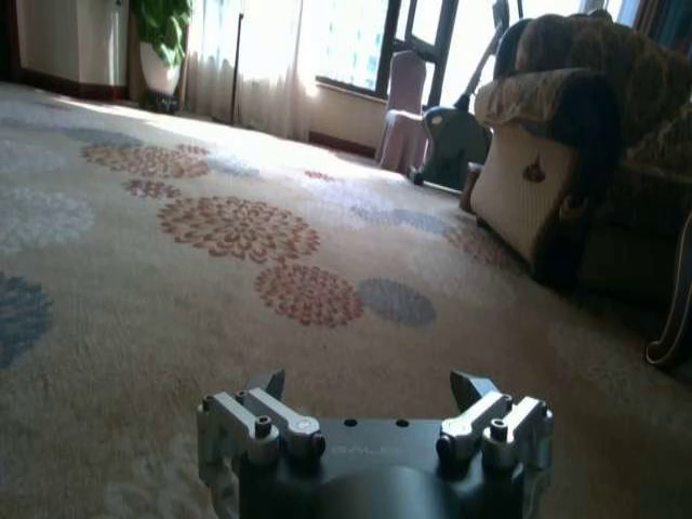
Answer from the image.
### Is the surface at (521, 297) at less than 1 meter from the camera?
No.

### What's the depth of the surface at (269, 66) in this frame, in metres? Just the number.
3.62

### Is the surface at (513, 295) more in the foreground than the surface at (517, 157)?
Yes.

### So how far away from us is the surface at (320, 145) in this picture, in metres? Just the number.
3.82

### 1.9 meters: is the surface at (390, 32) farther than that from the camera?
Yes.

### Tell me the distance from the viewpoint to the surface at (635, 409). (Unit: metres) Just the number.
0.86

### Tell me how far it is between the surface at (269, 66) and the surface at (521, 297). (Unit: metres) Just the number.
3.18

